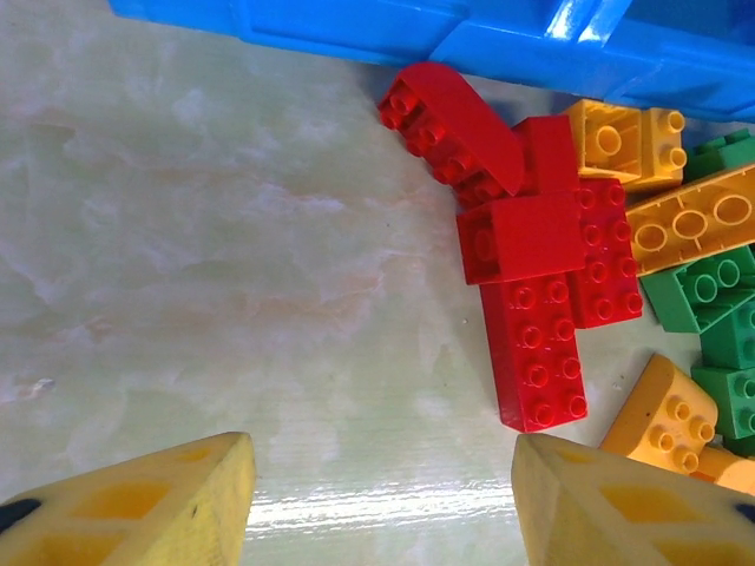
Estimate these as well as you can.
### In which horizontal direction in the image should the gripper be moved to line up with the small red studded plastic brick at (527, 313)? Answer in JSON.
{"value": "right"}

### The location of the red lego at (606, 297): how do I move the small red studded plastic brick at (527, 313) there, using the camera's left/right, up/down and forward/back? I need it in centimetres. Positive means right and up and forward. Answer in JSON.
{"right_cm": 3.8, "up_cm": 0.6, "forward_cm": 1.0}

